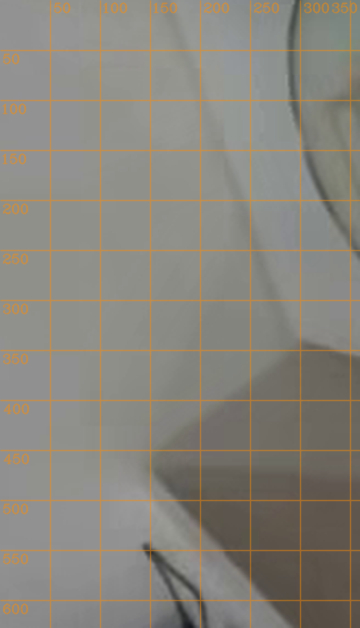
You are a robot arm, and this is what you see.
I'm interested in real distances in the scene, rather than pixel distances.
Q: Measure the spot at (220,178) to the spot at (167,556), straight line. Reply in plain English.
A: They're about 36.1 cm apart.
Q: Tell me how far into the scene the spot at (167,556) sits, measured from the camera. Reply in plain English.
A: I'd estimate 69.7 cm.
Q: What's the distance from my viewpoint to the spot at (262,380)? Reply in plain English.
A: Looks like 77.4 cm.
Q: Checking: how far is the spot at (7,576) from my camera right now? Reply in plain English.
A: About 71.8 cm from the camera.
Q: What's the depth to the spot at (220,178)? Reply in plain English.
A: Depth: 72.4 cm.
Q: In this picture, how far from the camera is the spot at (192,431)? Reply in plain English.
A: Approximately 75.7 cm.
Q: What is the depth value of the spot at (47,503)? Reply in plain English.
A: I'd estimate 72.0 cm.
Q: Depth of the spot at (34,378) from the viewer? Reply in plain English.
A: The camera is 69.7 cm from the spot at (34,378).
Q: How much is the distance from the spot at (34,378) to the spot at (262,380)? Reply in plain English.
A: Straight line: 23.6 cm.
